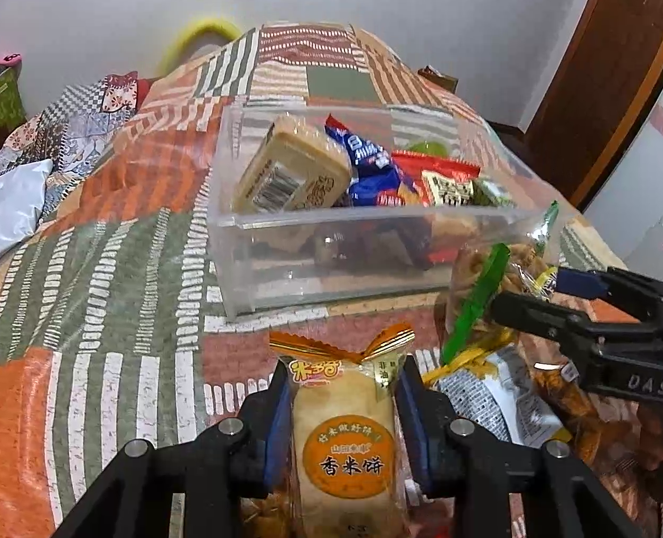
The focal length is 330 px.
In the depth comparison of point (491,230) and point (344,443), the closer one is point (344,443).
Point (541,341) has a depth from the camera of 193 mm.
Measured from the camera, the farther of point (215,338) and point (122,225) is point (122,225).
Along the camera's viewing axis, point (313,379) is 106 mm out.
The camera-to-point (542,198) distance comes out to 372 mm.
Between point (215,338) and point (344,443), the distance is 113 mm.
